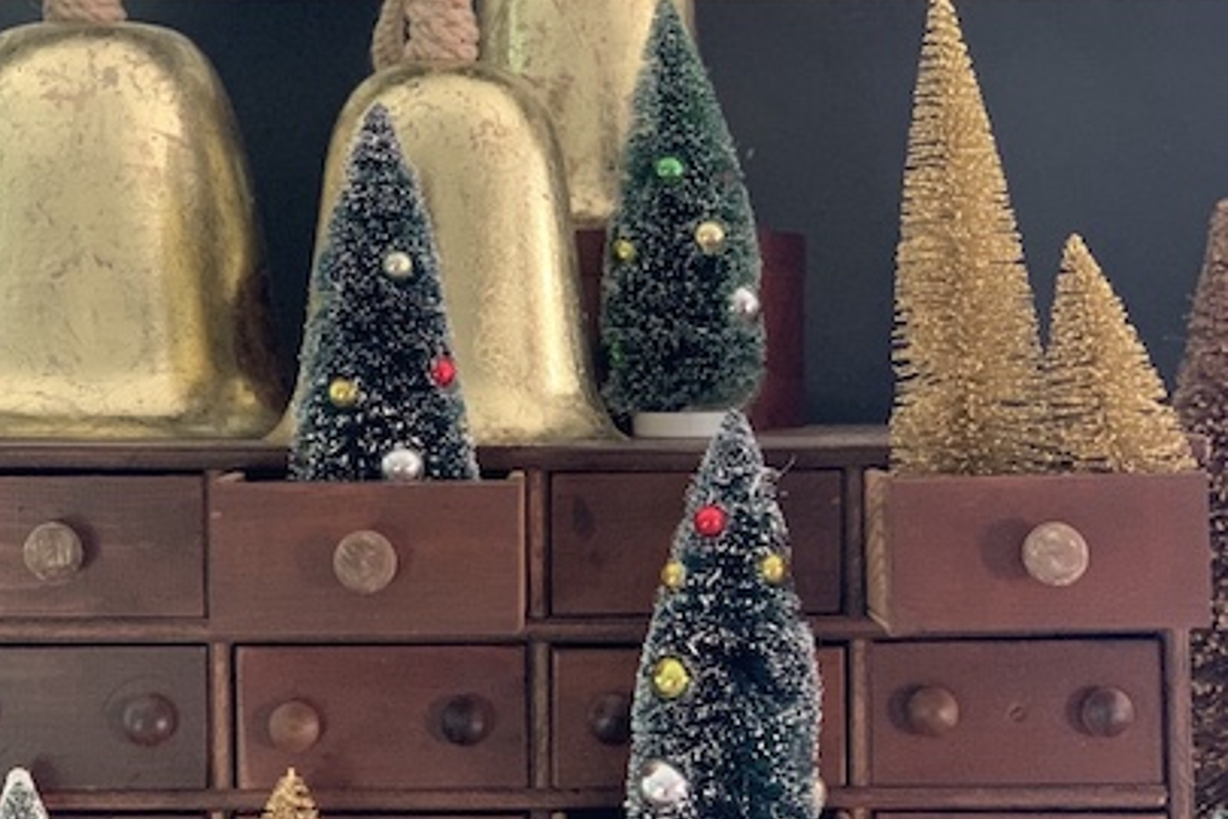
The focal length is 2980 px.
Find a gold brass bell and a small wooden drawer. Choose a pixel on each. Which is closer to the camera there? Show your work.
Gold brass bell: pixel (86, 247), depth ≈ 160.0 cm
Small wooden drawer: pixel (1038, 553), depth ≈ 142.7 cm
Comparison: 142.7 < 160.0
Closer: small wooden drawer
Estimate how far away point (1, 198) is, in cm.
160.9
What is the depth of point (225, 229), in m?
1.64
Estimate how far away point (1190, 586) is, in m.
1.44
